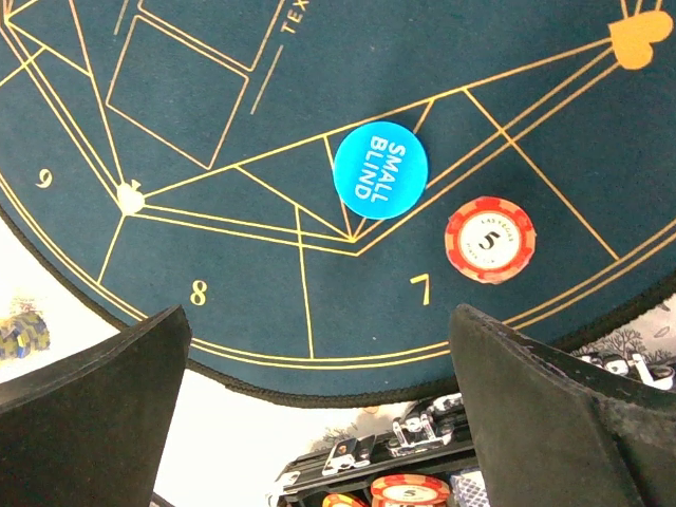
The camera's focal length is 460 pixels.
[request] How far is the blue disc from me, looking through this camera in metres? Digits only.
[reply] 0.237
[request] To pick up the blue disc, how wide is it across in metres? Digits only.
[reply] 0.050
